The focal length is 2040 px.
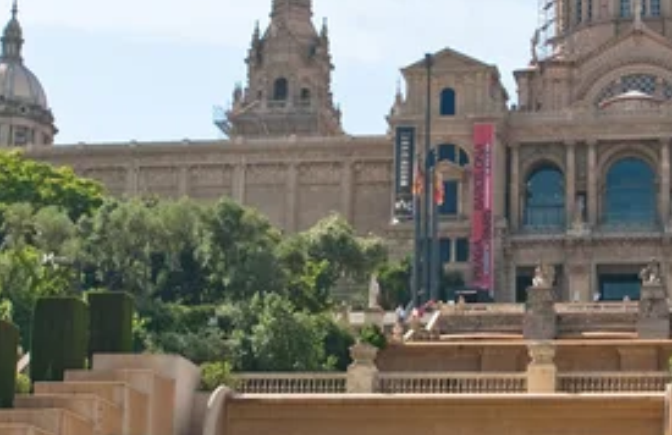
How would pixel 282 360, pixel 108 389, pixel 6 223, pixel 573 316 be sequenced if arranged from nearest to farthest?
1. pixel 108 389
2. pixel 282 360
3. pixel 573 316
4. pixel 6 223

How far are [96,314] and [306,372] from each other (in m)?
6.38

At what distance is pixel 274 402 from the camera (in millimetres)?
37389

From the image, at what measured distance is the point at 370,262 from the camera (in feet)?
255

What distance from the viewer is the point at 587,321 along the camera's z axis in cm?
6139

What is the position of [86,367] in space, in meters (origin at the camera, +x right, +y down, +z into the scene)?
(-4.75, 2.86, 38.85)

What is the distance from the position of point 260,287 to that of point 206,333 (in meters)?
10.7

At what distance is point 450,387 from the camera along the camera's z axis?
39887mm

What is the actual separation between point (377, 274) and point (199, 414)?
1635 inches

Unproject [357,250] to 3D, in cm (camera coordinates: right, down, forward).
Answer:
(83, 125, 7725)

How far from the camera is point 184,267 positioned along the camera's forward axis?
64.9 m

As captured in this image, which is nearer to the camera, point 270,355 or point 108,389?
point 108,389

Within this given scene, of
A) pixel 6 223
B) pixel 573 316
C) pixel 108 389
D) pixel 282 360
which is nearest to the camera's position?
pixel 108 389

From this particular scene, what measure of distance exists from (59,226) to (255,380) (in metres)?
28.9

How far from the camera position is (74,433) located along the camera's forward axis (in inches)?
1352

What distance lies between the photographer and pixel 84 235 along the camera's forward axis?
68110 millimetres

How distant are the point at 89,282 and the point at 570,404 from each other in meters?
32.0

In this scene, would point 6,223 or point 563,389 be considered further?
point 6,223

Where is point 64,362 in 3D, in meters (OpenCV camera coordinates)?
(-5.05, 2.71, 38.00)

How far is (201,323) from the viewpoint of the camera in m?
56.4

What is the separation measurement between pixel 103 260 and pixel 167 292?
2304 millimetres

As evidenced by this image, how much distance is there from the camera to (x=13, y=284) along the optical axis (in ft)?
188
